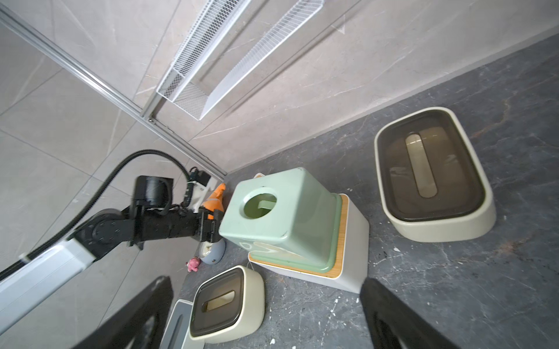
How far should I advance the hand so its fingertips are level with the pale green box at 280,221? 0.151 m from the fingertips.
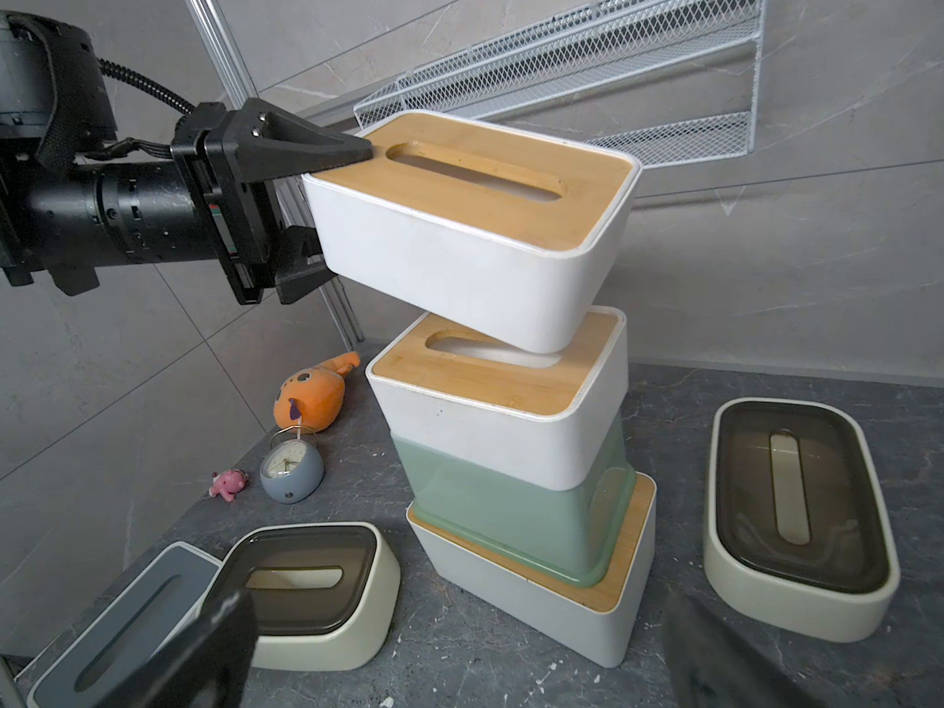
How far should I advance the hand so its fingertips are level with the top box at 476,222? 0.152 m from the fingertips.
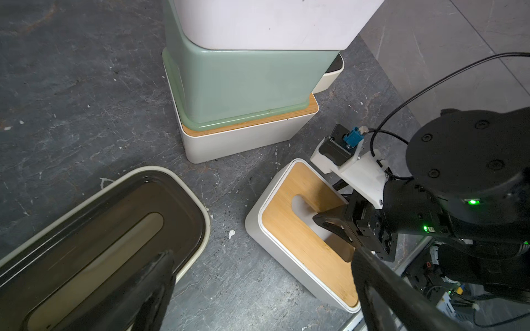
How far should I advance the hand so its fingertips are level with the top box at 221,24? 0.095 m from the fingertips.
